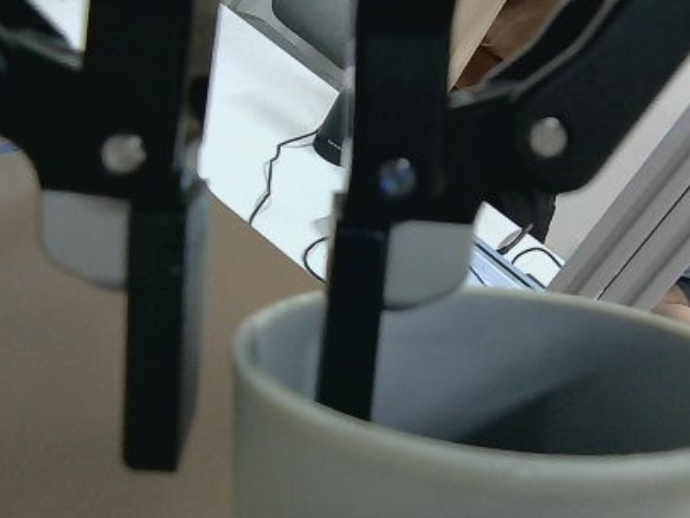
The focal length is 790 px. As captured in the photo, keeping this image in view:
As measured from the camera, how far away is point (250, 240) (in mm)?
653

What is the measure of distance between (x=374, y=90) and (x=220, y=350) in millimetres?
446

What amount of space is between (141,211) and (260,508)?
4.4cm

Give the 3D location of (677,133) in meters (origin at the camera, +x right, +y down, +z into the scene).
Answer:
(0.203, -0.077, 0.465)

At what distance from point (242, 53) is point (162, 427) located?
1.229 meters

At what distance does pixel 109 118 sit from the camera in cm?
10.1

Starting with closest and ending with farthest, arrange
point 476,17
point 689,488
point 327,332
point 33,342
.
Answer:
point 689,488 < point 327,332 < point 33,342 < point 476,17

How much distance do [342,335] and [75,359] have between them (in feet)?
1.258

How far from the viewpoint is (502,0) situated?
46.00 inches

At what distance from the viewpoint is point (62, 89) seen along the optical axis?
0.101 metres

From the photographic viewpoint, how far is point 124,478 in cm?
41.8

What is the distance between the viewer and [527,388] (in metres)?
0.165

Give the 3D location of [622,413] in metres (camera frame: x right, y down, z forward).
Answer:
(0.054, 0.030, 0.153)

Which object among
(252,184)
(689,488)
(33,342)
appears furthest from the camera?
(252,184)

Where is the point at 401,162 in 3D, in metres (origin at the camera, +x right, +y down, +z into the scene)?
(0.007, -0.013, 0.103)

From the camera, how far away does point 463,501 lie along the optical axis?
93 millimetres

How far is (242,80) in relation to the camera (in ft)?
3.912

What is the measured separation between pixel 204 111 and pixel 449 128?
1.46 inches

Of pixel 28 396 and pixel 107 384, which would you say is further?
pixel 107 384

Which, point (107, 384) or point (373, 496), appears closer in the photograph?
point (373, 496)

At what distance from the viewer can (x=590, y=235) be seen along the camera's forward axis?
505mm

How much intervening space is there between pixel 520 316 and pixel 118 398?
1.128 feet

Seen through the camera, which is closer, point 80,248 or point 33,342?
point 80,248
